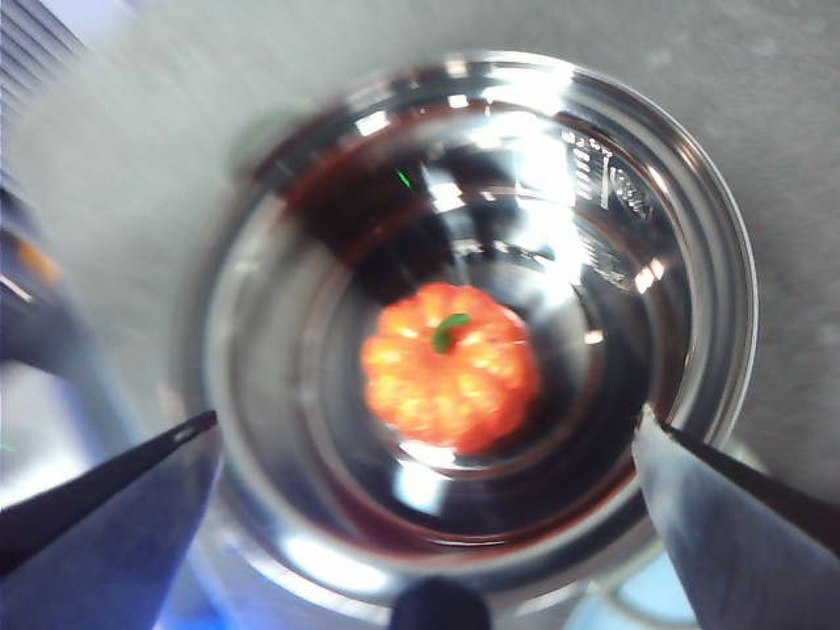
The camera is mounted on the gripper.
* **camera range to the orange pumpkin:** 280 mm
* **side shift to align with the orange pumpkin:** 9 mm right
